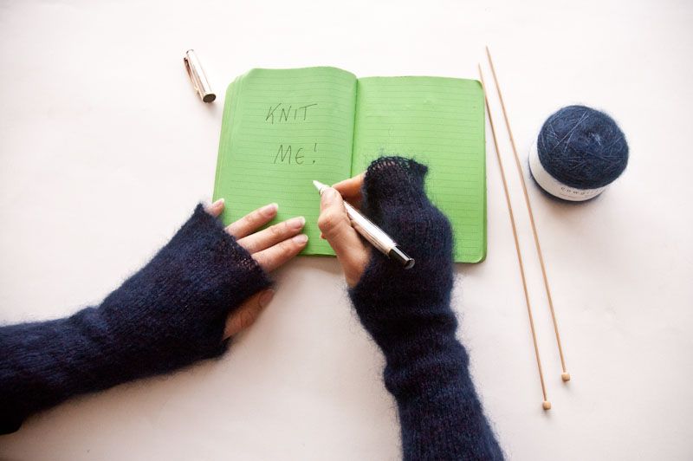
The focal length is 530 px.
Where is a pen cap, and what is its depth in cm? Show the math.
Pixel: (197, 76)
Opposite edges: (186, 51), (210, 101)
Apparent size = √((210 - 186)² + (101 - 51)²) = 55 px
Actual size ≈ 6.2 cm
Distance from the camera = focal length · actual size / apparent size = 530 · 6.2 / 55 = 59.7 cm
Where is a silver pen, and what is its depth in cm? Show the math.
Pixel: (372, 233)
Opposite edges: (313, 181), (411, 267)
Apparent size = √((411 - 313)² + (267 - 181)²) = 130 px
Actual size ≈ 11.4 cm
Distance from the camera = focal length · actual size / apparent size = 530 · 11.4 / 130 = 46.5 cm
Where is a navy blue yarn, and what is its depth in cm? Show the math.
Pixel: (582, 147)
Opposite edges: (541, 130), (624, 165)
Apparent size = √((624 - 541)² + (165 - 130)²) = 90 px
Actual size ≈ 8.3 cm
Distance from the camera = focal length · actual size / apparent size = 530 · 8.3 / 90 = 48.9 cm
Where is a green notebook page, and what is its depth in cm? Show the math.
Pixel: (285, 142)
Opposite edges: (229, 222), (313, 68)
Apparent size = √((313 - 229)² + (222 - 68)²) = 175 px
Actual size ≈ 18.6 cm
Distance from the camera = focal length · actual size / apparent size = 530 · 18.6 / 175 = 56.3 cm
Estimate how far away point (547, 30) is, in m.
0.60
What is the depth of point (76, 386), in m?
0.50
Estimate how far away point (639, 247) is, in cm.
53.8
